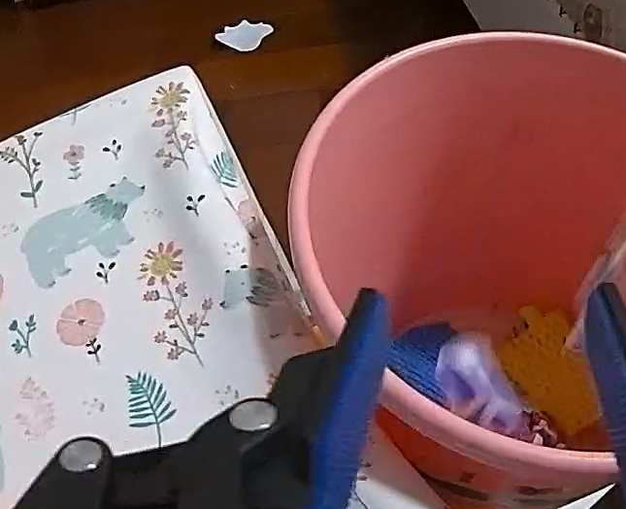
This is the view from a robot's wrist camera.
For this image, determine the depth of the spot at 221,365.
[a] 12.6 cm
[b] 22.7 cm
b

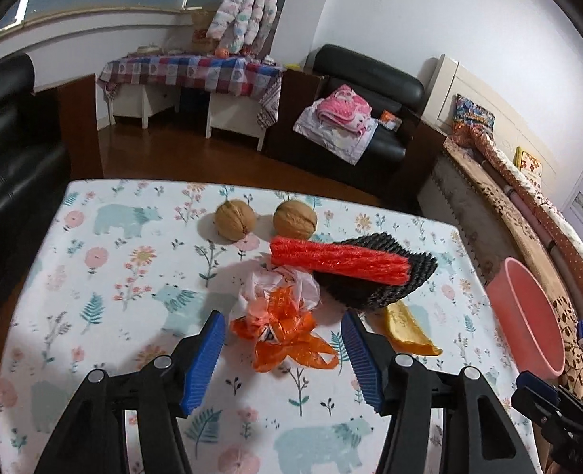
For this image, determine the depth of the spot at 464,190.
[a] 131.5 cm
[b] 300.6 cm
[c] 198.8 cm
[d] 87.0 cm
d

